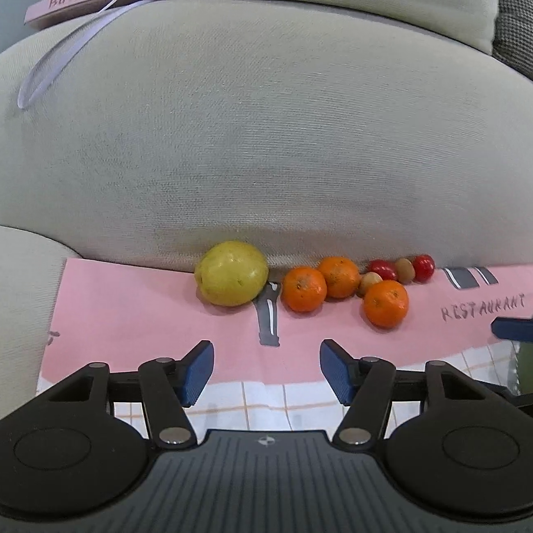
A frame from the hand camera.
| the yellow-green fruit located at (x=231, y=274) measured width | 0.067 m |
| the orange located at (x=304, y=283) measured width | 0.040 m |
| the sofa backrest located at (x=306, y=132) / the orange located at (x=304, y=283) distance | 0.135 m |
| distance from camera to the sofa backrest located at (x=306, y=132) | 0.247 m |
